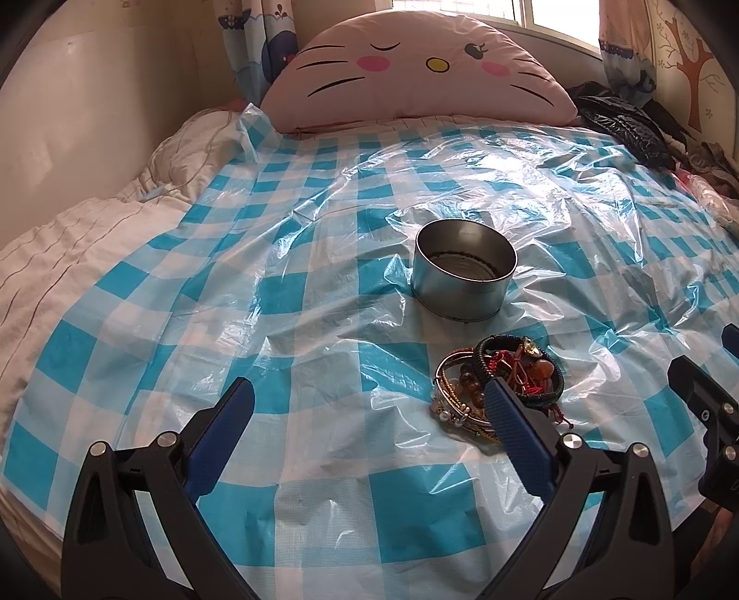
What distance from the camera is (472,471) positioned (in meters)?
0.127

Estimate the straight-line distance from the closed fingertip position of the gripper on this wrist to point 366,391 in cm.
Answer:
5.2

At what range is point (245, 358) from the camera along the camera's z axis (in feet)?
0.722

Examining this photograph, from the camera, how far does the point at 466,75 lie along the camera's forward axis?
2.051ft

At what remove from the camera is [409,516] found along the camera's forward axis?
0.114 meters

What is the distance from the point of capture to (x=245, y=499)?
12.7 centimetres

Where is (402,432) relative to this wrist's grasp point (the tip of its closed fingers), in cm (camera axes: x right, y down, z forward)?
(2.0, 4.1, 2.0)

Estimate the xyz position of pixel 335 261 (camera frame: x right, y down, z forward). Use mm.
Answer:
(-34, -43, 303)

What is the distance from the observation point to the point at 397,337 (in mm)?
228

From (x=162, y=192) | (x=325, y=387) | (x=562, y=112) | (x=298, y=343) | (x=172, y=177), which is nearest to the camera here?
(x=325, y=387)

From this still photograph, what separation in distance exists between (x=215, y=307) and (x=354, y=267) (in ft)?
0.485

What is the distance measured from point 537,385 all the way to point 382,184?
0.396m

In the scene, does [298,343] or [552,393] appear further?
[298,343]

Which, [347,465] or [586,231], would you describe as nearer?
[347,465]

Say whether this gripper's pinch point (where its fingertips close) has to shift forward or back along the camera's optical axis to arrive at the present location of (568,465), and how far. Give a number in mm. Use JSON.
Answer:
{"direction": "back", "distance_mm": 79}

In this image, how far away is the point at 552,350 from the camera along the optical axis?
200mm

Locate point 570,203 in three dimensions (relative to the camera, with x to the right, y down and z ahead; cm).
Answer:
(29.8, -14.2, 32.1)

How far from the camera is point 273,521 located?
116 mm

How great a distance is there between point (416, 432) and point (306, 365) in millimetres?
103

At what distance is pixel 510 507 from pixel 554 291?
0.219 metres

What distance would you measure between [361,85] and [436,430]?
0.889m

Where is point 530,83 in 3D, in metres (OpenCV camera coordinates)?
(0.528, -0.702, 0.601)

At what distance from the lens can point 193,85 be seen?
0.739m

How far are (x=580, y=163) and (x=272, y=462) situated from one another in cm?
77.9

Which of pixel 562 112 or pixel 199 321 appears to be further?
pixel 562 112

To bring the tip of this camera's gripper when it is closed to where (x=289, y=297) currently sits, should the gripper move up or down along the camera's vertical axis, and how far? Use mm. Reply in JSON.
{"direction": "up", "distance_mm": 38}

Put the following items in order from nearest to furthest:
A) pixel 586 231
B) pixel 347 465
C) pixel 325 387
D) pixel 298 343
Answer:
pixel 347 465
pixel 325 387
pixel 298 343
pixel 586 231
